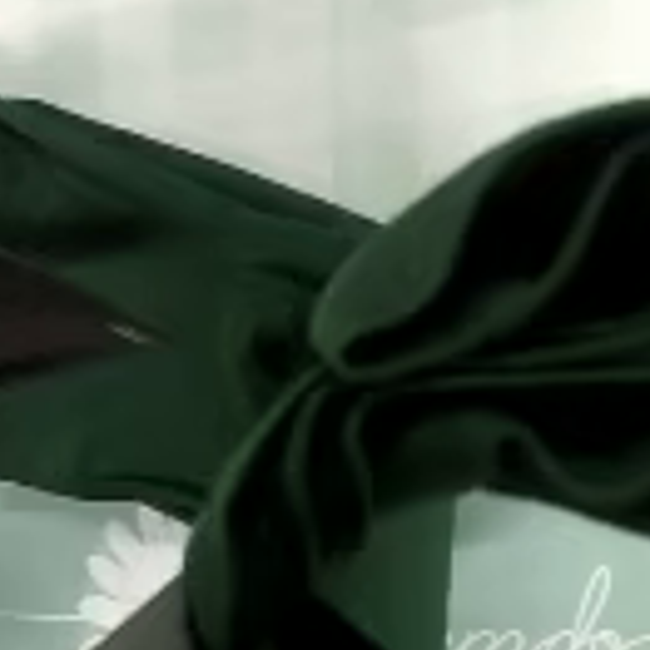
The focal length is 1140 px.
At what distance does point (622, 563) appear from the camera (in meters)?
0.438

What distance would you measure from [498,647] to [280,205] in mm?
205

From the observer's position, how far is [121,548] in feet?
1.715

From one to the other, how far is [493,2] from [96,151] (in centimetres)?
18.7

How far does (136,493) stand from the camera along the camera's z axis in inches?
19.64

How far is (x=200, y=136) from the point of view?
52.6 centimetres

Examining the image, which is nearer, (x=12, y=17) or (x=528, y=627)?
(x=528, y=627)

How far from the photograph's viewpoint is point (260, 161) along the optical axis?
0.514m

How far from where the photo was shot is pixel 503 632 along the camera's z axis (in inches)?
17.74

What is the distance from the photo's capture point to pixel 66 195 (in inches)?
20.65

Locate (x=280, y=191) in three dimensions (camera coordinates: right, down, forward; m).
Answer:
(-0.020, -0.059, 0.502)

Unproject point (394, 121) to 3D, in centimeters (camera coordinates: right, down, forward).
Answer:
(2.9, -8.6, 49.3)

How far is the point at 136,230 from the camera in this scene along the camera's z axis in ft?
1.682

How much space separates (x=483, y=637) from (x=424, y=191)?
0.184 meters

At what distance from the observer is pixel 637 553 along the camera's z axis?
1.432 feet

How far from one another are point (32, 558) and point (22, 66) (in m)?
0.246

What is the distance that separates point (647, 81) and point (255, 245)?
16.7 centimetres

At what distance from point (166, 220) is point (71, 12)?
0.131 metres

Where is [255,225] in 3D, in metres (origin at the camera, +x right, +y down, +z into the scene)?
(-0.030, -0.043, 0.492)
